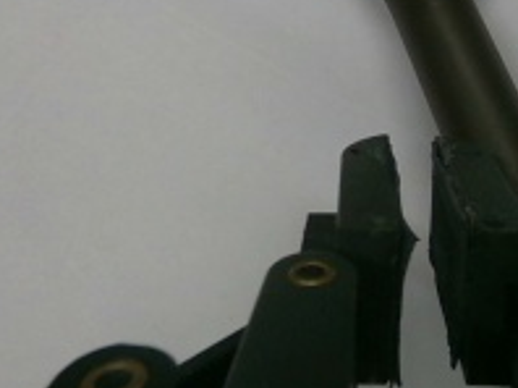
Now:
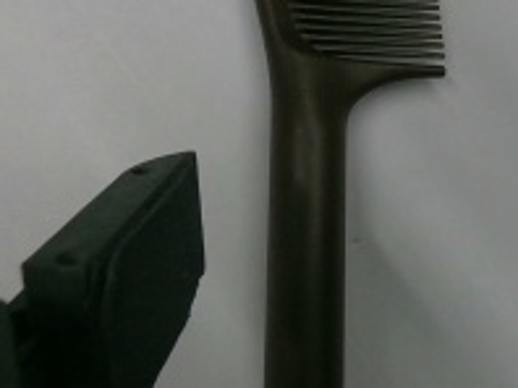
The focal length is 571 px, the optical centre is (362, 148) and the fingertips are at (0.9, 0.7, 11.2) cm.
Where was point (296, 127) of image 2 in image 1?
[428, 0]
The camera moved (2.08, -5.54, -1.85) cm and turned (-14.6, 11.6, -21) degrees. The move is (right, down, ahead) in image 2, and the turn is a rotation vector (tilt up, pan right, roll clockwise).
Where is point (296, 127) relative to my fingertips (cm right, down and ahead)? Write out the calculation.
In image 1: (428, 0)
Lens distortion: small
Without the rotation = (428, 0) rotated by (14.6, -11.6, 21) degrees = (396, -148)
Shift in y = -148 − 127 = -275 px
Pixels from centre = -148 − 148 = -296 px
Depth = (focal length × move down − pixels from centre × move ahead) / shift = (571 × (-5.54) − (-296) × (-1.85)) / (-275) = (-3163.34 − 547.6) / (-275) = -3710.94 / (-275) = 13.5 cm
Right of the camera = (x − centre x) × depth / focal length = (296 − 362) × 13.5 / 571 = -1.6 cm
Down from the camera = (y − centre y) × depth / focal length = (127 − 148) × 13.5 / 571 = -0.5 cm
From the fingertips = (right, down, depth) − fingertips = (-1.6, -0.5, 13.5) − (0.9, 0.7, 11.2) = (-2.5, -1.2, 2.3) cm
Between the fingers? no
